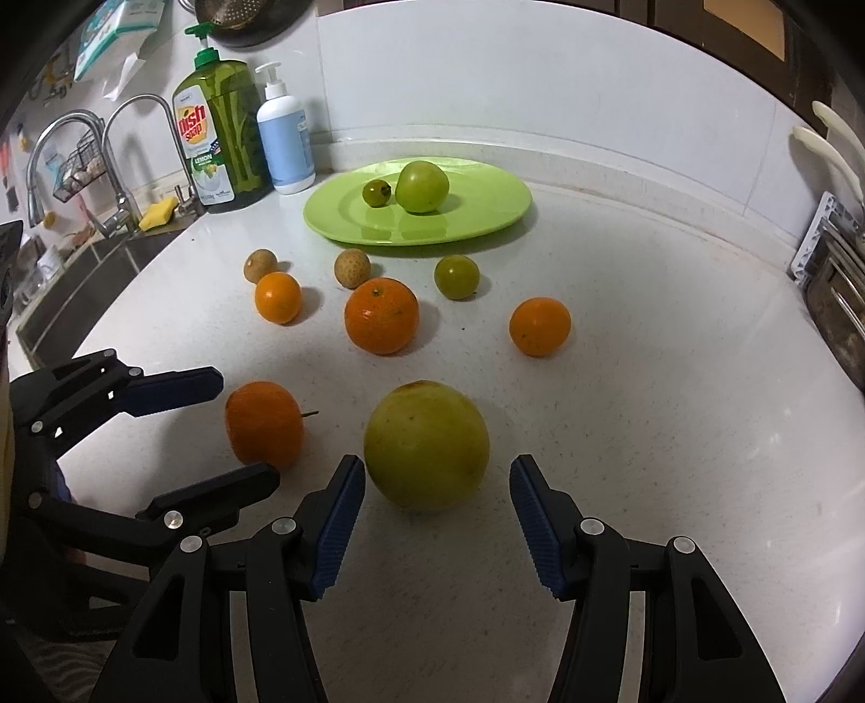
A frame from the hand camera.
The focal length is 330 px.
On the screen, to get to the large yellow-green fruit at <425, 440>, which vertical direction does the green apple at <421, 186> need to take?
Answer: down
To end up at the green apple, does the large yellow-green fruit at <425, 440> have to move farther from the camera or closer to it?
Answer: farther
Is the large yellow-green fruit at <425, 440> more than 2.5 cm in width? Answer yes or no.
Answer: yes
